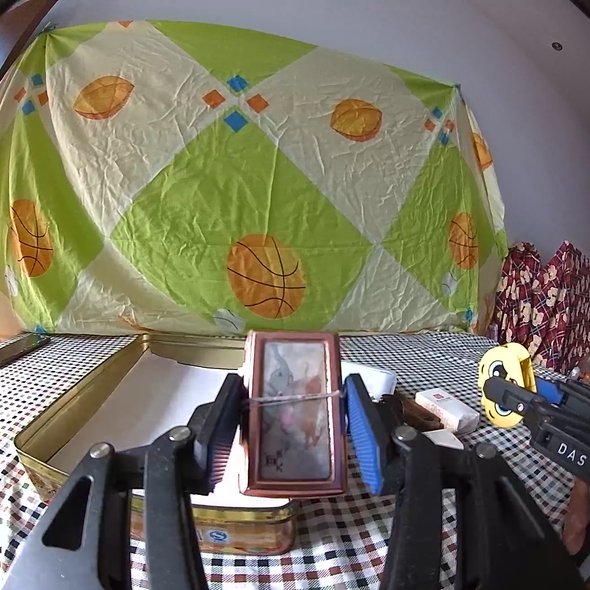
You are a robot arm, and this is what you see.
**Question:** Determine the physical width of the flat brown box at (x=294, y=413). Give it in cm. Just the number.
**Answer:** 3.7

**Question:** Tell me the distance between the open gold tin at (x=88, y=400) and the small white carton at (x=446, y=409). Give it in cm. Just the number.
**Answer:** 37.3

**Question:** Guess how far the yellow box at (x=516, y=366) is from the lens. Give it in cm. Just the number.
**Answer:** 14.6

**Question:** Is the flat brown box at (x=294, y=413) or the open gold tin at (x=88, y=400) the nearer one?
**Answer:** flat brown box

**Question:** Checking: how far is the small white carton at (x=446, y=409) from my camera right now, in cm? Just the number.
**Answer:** 25.5

